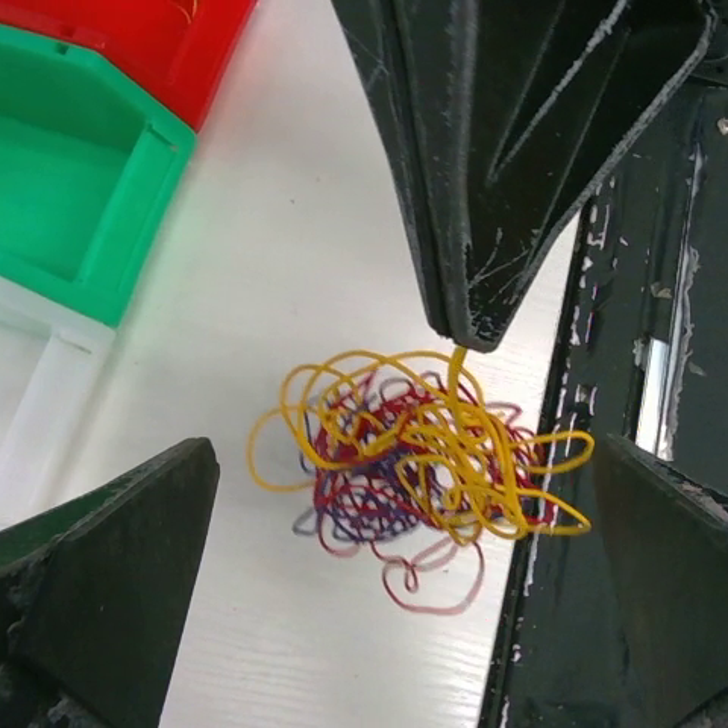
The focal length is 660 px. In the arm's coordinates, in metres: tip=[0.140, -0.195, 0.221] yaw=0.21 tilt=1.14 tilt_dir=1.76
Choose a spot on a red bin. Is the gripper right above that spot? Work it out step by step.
Red bin: pixel (166, 38)
Going straight down, the gripper lands at: (388, 499)
Offset right in the picture ~ -0.134 m
Offset up in the picture ~ 0.270 m
Picture right, in the arm's axes = (cos(yaw), sin(yaw)) = (cos(0.21), sin(0.21)) = (0.978, 0.208)
Picture up, in the arm's axes = (-sin(yaw), cos(yaw)) = (-0.208, 0.978)
Move = offset right * picture right + offset up * picture up = -0.134 * (0.978, 0.208) + 0.270 * (-0.208, 0.978) = (-0.187, 0.236) m
New position = tip + move = (0.140, -0.195) + (-0.187, 0.236) = (-0.047, 0.041) m
Length of the move = sqrt((-0.187)**2 + 0.236**2) = 0.301 m
Lined up (within 0.02 m)? 0.301 >= 0.02, so no
